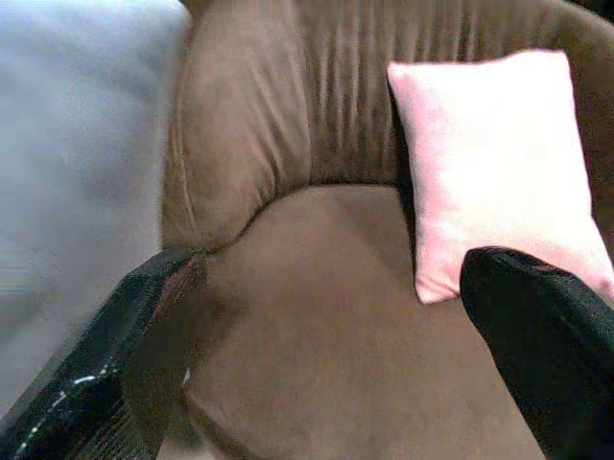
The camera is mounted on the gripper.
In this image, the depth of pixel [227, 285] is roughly fifty-three centimetres.
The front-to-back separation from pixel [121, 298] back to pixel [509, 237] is forty-three centimetres.
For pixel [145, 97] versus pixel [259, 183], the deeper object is pixel [259, 183].
